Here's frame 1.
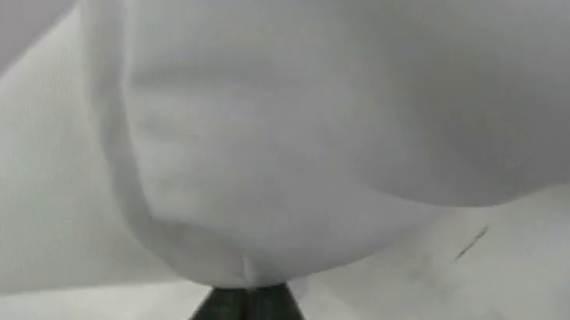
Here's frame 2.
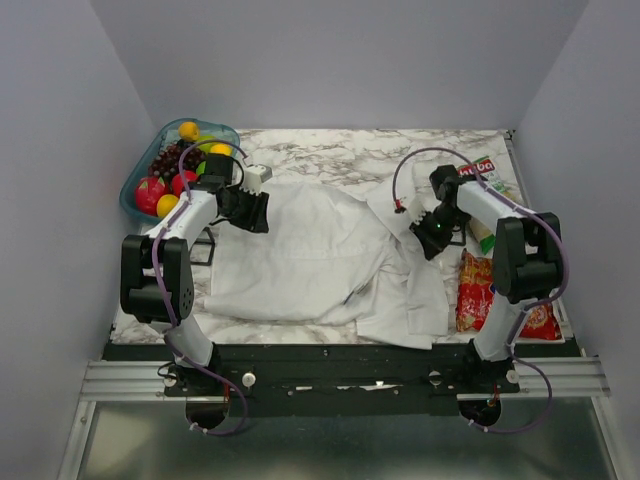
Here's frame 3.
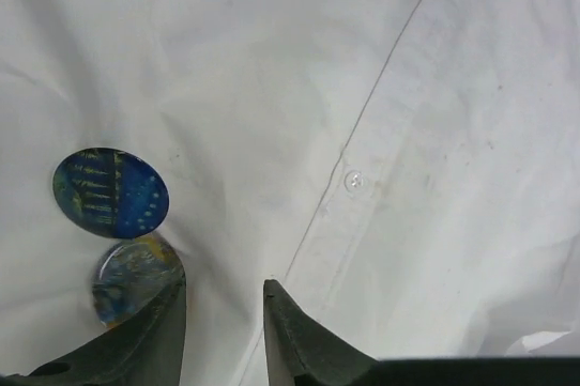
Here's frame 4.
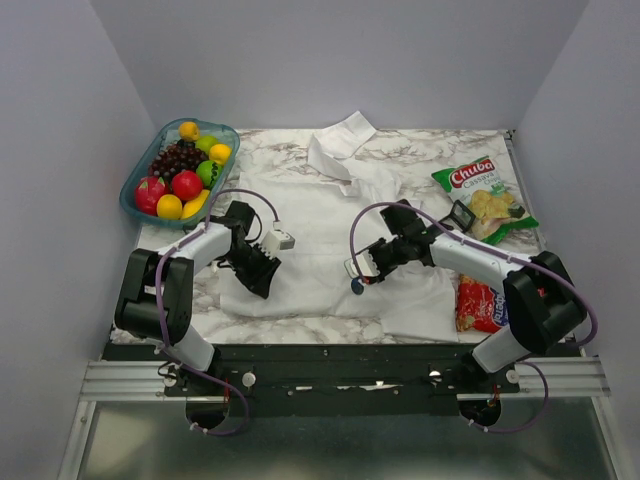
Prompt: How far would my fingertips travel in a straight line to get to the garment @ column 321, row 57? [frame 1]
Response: 56 millimetres

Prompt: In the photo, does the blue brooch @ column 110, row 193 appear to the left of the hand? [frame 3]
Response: yes

